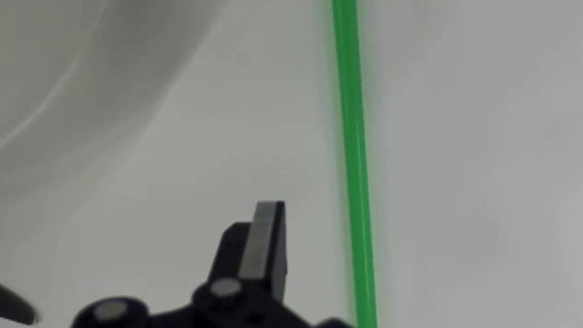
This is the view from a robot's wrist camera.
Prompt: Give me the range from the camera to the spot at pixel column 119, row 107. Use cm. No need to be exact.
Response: It's roughly 23 centimetres from the lens.

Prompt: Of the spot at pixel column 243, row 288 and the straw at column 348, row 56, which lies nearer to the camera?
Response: I'd say the spot at pixel column 243, row 288.

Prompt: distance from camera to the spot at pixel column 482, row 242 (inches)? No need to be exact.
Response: 10 inches from the camera.

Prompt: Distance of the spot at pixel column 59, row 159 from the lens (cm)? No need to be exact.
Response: The camera is 24 centimetres from the spot at pixel column 59, row 159.

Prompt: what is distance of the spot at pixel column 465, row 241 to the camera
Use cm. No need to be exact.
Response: Around 24 centimetres.

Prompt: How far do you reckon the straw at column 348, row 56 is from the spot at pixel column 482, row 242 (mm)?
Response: About 90 millimetres, straight-line.

